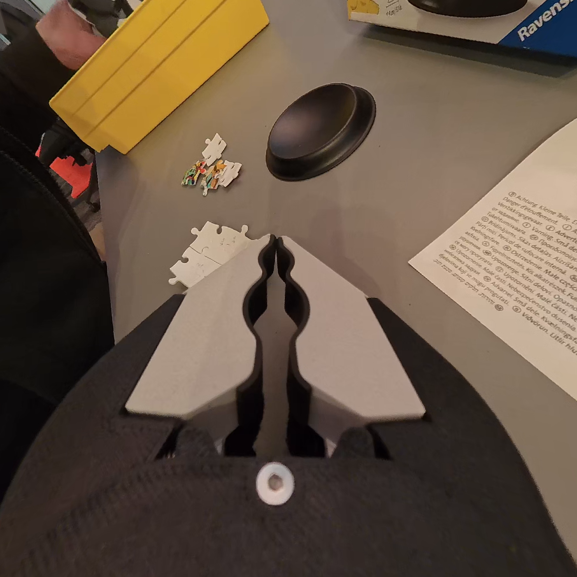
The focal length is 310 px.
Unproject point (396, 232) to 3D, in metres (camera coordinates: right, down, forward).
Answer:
(0.058, -0.031, 0.171)

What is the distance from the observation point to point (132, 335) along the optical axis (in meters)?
0.080

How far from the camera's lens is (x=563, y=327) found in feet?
0.399

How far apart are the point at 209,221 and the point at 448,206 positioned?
0.180m

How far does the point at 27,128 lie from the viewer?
1.322 ft

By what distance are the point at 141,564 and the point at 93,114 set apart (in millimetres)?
476

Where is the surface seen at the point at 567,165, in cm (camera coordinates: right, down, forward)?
(12.2, -5.5, 14.1)

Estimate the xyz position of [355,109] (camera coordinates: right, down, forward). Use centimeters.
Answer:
(4.5, -12.3, 20.8)

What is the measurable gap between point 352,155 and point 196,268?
137 mm

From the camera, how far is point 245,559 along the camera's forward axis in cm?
4.4

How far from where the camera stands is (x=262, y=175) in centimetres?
25.2

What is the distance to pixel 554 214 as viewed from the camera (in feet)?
0.447

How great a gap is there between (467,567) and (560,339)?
108 mm

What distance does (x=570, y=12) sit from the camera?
0.136 meters

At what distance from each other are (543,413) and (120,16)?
1.941 ft

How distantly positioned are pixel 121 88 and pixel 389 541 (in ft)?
1.558

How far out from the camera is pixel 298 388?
7.4 cm

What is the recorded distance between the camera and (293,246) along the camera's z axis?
4.78 inches
